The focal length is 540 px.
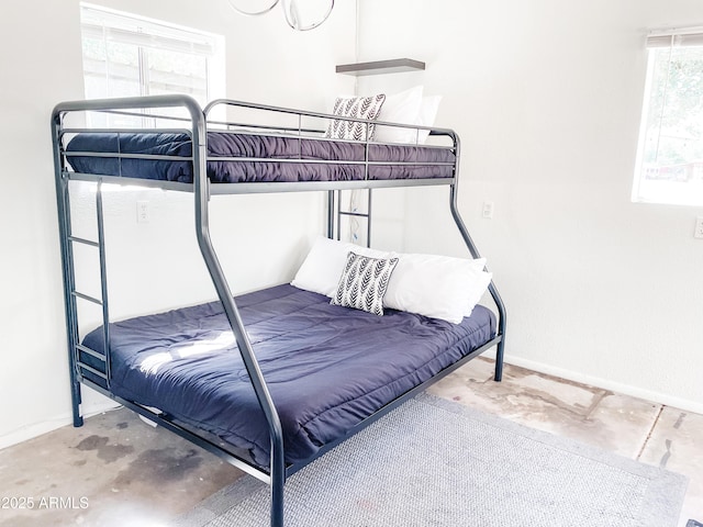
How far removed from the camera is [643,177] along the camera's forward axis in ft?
9.20

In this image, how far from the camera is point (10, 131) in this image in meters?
2.15

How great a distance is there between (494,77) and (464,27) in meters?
0.37

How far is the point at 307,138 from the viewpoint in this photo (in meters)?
2.05

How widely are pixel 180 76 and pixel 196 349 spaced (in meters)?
1.50

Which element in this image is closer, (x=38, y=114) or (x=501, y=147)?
(x=38, y=114)

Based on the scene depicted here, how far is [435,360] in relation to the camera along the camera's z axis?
95.5 inches

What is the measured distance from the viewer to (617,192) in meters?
2.83

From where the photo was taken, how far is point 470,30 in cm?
323

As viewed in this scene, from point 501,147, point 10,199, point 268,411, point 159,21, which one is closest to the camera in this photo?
point 268,411

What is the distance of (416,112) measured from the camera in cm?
293

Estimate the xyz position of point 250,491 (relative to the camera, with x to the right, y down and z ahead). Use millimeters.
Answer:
(-368, 834, 1988)

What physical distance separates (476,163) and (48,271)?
7.78ft

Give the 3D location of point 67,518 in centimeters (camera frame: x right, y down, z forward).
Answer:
(-96, 86, 183)

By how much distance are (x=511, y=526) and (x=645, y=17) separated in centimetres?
242

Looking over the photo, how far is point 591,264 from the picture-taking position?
117 inches

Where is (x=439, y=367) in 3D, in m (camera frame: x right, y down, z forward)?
(0.40, 0.47, 2.46)

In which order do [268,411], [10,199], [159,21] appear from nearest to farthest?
[268,411], [10,199], [159,21]

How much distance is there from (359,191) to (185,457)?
2191 millimetres

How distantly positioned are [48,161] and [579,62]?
262cm

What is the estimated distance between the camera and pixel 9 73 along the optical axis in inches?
83.2

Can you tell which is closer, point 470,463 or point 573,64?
point 470,463
